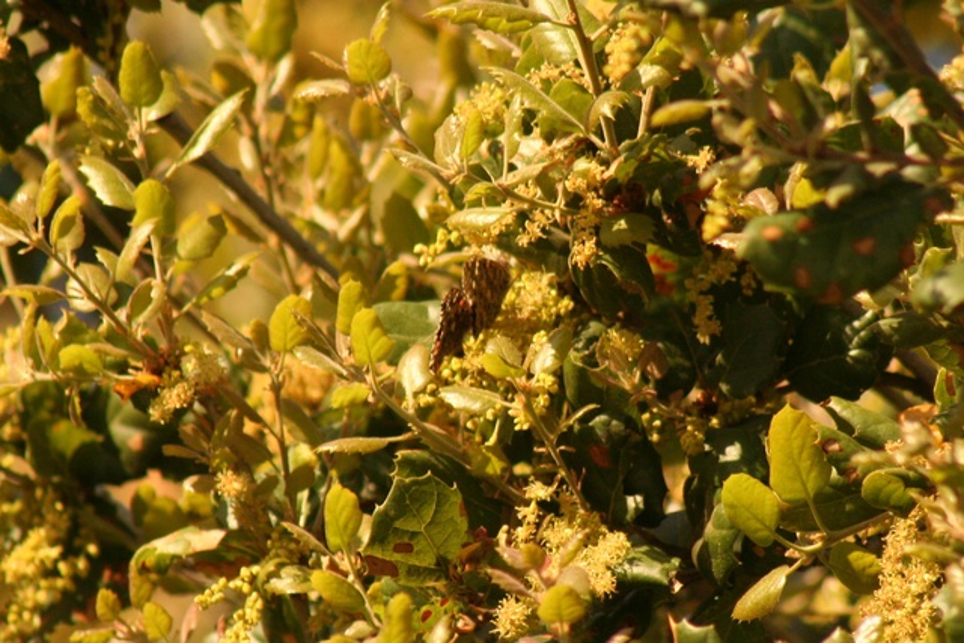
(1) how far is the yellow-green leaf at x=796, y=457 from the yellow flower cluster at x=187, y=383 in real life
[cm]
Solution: The real-world distance between the yellow flower cluster at x=187, y=383 and the yellow-green leaf at x=796, y=457 is approximately 17.6 centimeters.
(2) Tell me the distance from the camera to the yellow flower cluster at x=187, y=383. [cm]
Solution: The z-distance from the camera to the yellow flower cluster at x=187, y=383 is 48.3 centimeters.
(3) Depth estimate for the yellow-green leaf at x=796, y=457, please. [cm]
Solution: Along the camera's viewing axis, the yellow-green leaf at x=796, y=457 is 41.0 centimeters out.
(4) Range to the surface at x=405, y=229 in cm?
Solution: The surface at x=405, y=229 is at a depth of 57.6 centimeters.
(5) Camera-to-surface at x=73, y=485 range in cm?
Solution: From where the picture was taken, the surface at x=73, y=485 is about 57.6 centimeters away.
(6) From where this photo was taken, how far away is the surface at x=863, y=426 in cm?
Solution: Along the camera's viewing axis, the surface at x=863, y=426 is 42.7 centimeters out.
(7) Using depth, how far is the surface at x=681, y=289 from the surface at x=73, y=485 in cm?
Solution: The surface at x=681, y=289 and the surface at x=73, y=485 are 22.8 centimeters apart.
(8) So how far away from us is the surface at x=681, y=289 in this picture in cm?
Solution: The distance from the camera to the surface at x=681, y=289 is 47.5 centimeters.
